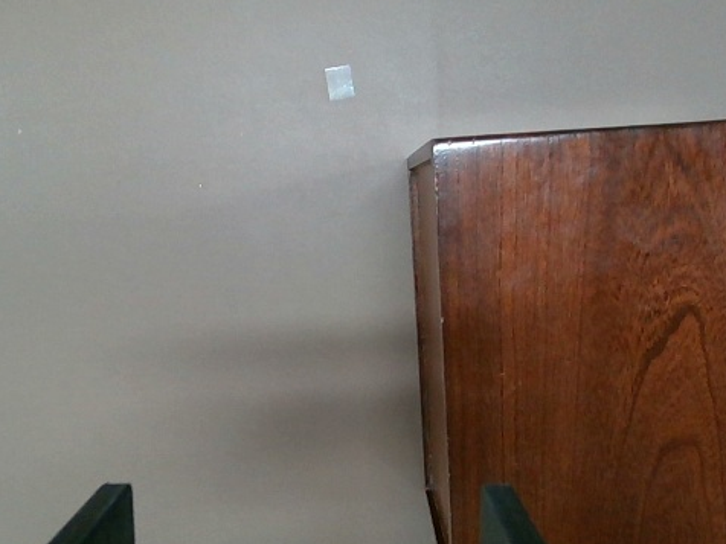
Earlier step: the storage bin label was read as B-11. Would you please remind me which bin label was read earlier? Bin label B-11
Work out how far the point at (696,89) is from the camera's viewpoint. 22.1 inches
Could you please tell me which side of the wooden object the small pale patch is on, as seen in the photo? The small pale patch is above and to the left of the wooden object.
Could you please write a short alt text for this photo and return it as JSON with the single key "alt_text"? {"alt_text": "A gripper's dark fingertips in front of a plain grey surface and a glossy reddish-brown wooden piece"}
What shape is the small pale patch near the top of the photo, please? The small pale patch is roughly square.
